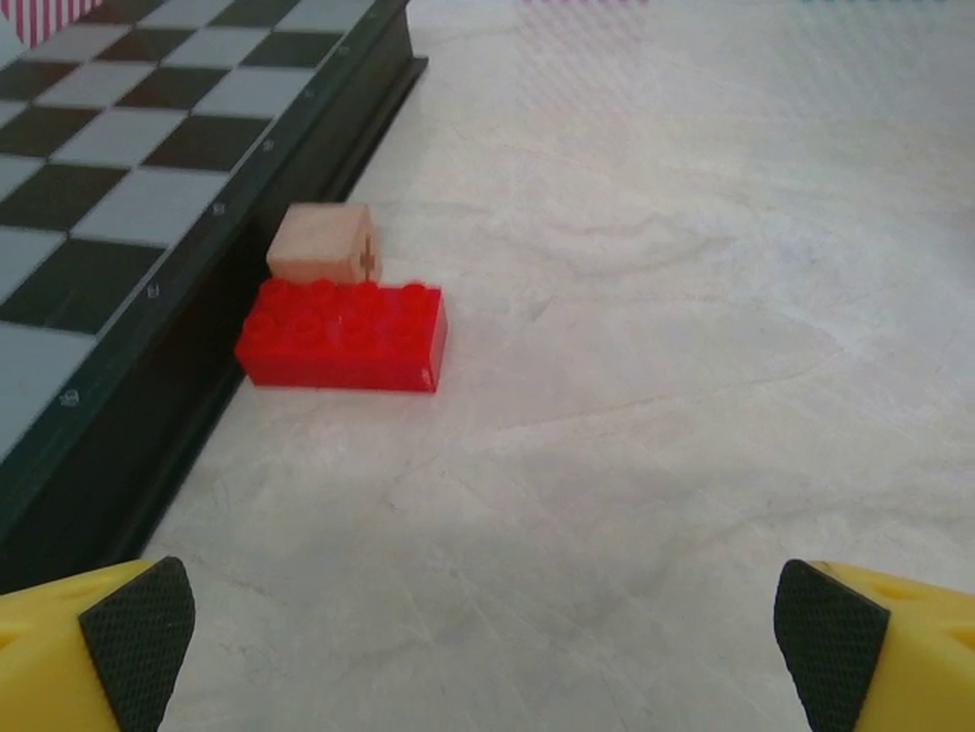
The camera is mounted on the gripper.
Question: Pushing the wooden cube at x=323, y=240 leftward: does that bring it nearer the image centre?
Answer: no

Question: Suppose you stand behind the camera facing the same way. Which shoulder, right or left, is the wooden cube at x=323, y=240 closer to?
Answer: left

